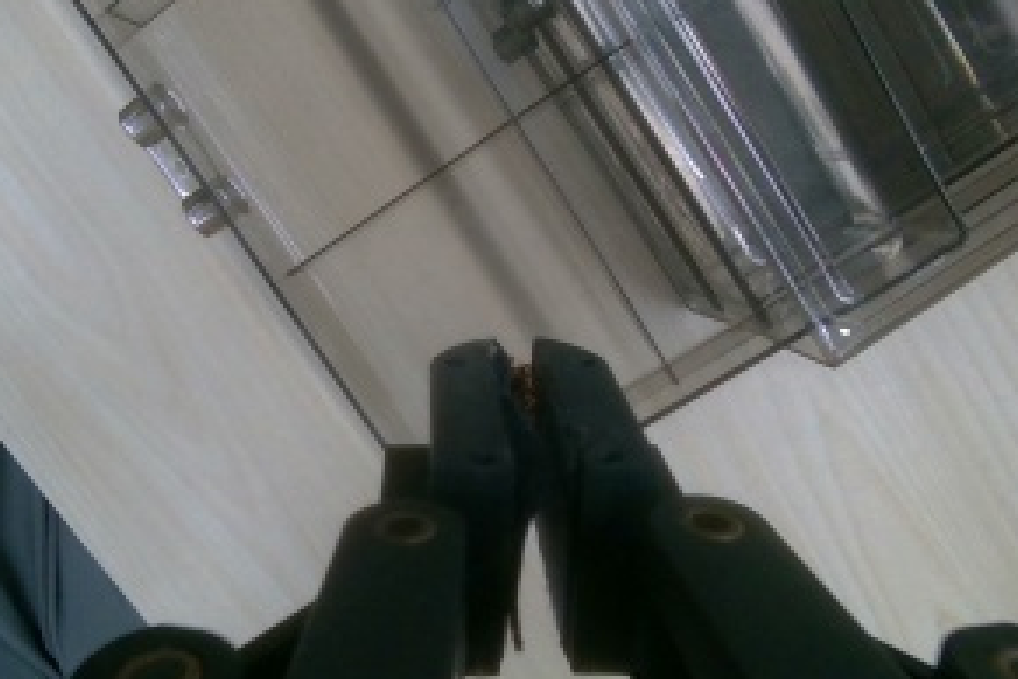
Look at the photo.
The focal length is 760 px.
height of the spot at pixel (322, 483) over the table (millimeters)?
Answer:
About 0mm.
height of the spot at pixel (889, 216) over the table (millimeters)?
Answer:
About 101mm.
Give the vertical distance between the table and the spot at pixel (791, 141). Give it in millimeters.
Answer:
About 96mm.
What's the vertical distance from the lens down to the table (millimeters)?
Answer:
About 265mm.
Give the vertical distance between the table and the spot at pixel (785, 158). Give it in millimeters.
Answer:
About 97mm.
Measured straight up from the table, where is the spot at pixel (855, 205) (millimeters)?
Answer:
About 99mm.
